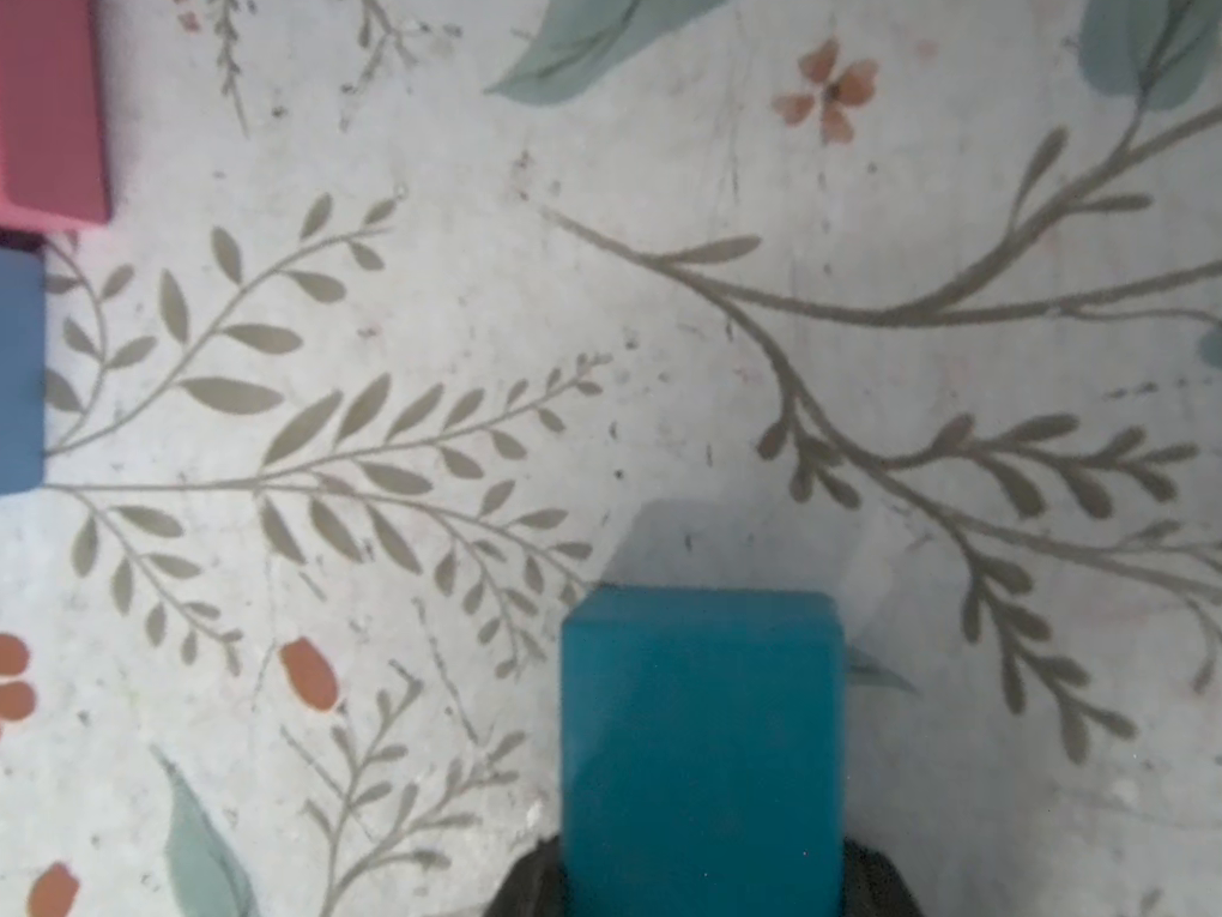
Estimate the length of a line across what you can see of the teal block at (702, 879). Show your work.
Real size ~ 2.8 cm
Opposite edges: (567, 879), (840, 879)
Apparent size = 840 - 567 = 273 px
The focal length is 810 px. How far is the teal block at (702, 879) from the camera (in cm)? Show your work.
Depth = focal length * real size / apparent size = 810 * 2.8 / 273 = 8.3 cm
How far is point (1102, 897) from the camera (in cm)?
9.4
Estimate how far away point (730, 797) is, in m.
0.08
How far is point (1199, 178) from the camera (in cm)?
8.9
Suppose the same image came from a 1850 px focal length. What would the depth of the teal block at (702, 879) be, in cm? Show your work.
Depth = focal length * real size / apparent size = 1850 * 2.8 / 273 = 19.0 cm
